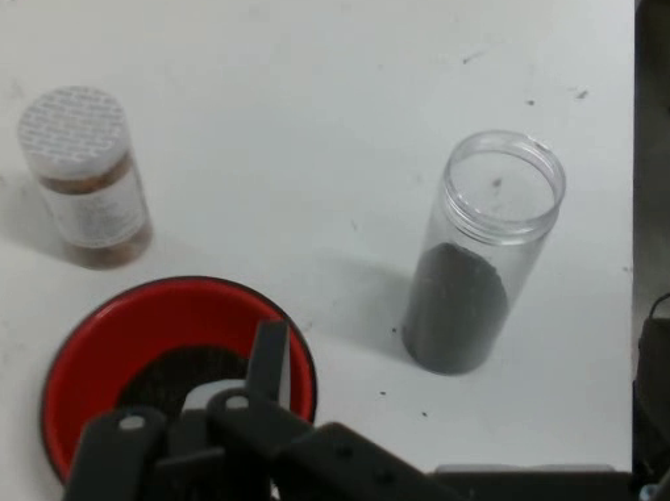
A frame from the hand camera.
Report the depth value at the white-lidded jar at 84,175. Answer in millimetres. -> Somewhere near 484 mm.
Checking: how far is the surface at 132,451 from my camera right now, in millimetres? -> I'd estimate 123 mm.
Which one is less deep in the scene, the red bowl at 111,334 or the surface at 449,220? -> The surface at 449,220 is closer to the camera.
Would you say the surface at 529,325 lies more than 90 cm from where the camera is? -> nope
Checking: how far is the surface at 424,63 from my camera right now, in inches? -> About 27.8 in.
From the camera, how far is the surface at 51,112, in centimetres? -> 49.5 cm, roughly.
